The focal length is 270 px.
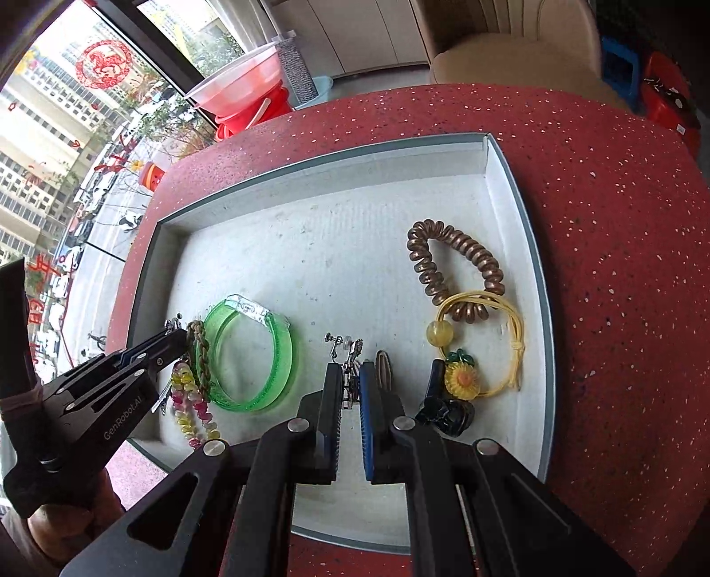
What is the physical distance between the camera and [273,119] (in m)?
0.265

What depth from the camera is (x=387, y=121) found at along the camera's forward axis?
7.75 inches

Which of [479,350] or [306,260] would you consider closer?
[479,350]

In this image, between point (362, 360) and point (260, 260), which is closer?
point (362, 360)

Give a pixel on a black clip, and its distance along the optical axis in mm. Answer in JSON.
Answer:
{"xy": [447, 414], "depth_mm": 106}

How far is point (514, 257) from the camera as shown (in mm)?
121

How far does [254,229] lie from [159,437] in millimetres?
205

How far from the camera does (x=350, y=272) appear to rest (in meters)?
0.161

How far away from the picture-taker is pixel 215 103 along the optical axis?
652 mm

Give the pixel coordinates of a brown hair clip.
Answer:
(384,373)

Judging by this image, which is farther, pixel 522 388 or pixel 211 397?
pixel 211 397

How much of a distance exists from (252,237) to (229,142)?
195mm

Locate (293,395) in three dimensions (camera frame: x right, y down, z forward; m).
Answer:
(-0.032, 0.054, 0.151)

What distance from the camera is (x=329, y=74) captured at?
1084 millimetres

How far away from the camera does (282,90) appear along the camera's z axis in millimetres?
748

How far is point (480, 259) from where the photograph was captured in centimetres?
12.0

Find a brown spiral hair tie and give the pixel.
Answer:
(447, 249)

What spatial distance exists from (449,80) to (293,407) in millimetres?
604

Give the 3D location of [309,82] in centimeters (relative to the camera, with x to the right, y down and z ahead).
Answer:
(-18.0, -104.3, 97.6)

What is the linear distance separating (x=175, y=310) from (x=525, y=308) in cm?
26.0
